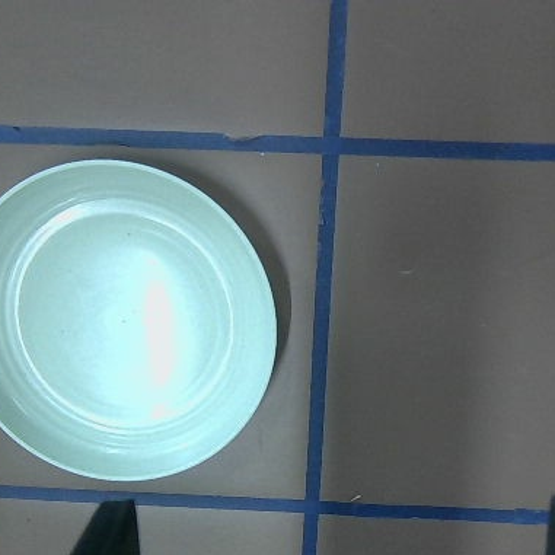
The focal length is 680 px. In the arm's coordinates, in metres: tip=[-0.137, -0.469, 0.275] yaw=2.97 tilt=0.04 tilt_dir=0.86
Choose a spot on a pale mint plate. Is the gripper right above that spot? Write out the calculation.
Pale mint plate: pixel (114, 306)
Where the gripper would land: (330, 304)
Offset right in the picture ~ -0.134 m
Offset up in the picture ~ 0.001 m
Picture right, in the arm's axes = (cos(yaw), sin(yaw)) = (cos(2.97), sin(2.97)) = (-0.985, 0.171)
Picture up, in the arm's axes = (-sin(yaw), cos(yaw)) = (-0.171, -0.985)
Move = offset right * picture right + offset up * picture up = -0.134 * (-0.985, 0.171) + 0.001 * (-0.171, -0.985) = (0.132, -0.024) m
Goal = tip + move = (-0.137, -0.469) + (0.132, -0.024) = (-0.005, -0.493) m
Length of the move = sqrt(0.132**2 + (-0.024)**2) = 0.134 m
Lined up (within 0.02 m)? 0.134 >= 0.02, so no
